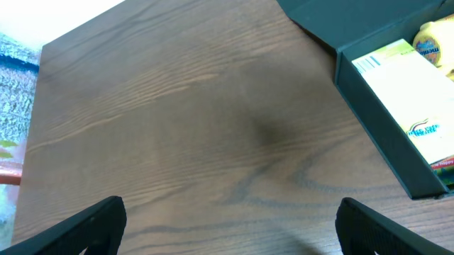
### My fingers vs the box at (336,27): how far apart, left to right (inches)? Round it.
It comes to 7 inches right.

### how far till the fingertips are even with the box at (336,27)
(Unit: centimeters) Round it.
About 33 centimeters along the axis.

